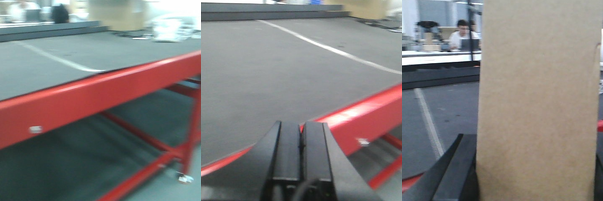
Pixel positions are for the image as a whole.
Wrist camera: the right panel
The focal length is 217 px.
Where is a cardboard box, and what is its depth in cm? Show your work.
Location: (538, 90)
Edges: (479, 92), (598, 97)
Span in the image = sqrt((598 - 479)^2 + (97 - 92)^2) = 119 px
Actual span: about 5.1 cm
Depth = focal length * actual span / span in the image = 217 * 5.1 / 119 = 9.3 cm
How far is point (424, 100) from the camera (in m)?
1.061
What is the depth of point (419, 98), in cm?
108.9
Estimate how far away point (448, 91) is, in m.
1.192
